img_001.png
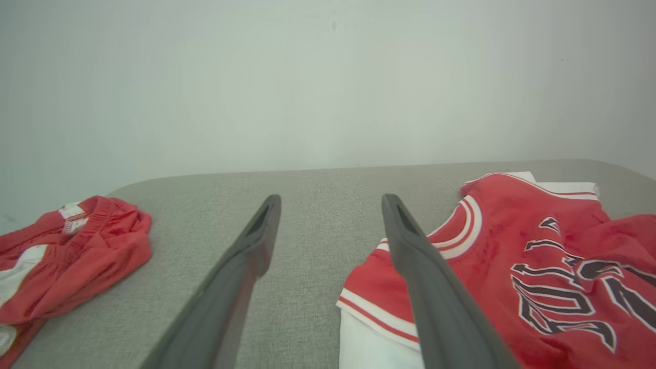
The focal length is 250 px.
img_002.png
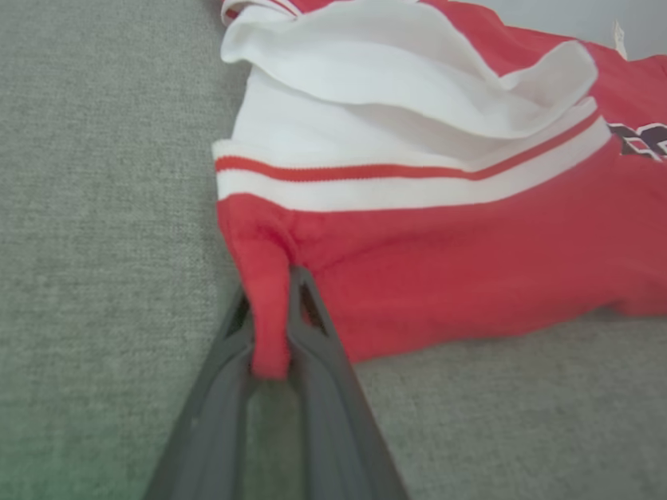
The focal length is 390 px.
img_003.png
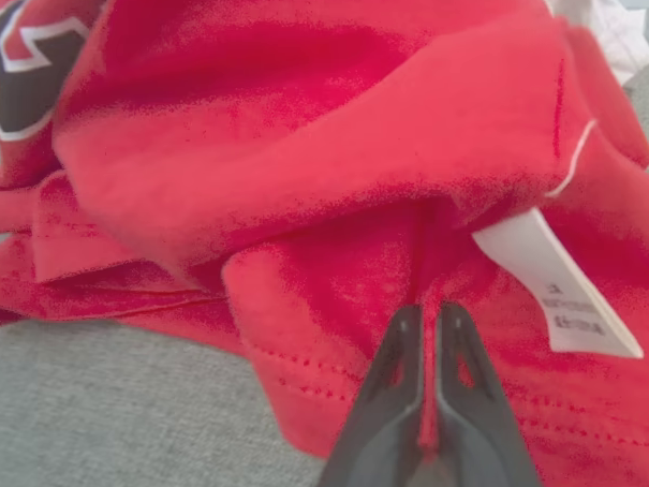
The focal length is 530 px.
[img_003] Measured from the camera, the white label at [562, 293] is 9.8 cm away.
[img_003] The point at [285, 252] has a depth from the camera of 11.7 cm.
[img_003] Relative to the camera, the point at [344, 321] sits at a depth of 11.4 cm.
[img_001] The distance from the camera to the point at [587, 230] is 25.8 cm.
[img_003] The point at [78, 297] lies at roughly 16.7 cm from the camera.
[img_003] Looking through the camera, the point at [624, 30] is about 14.9 cm away.
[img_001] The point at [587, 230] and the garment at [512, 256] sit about 11.5 cm from each other.
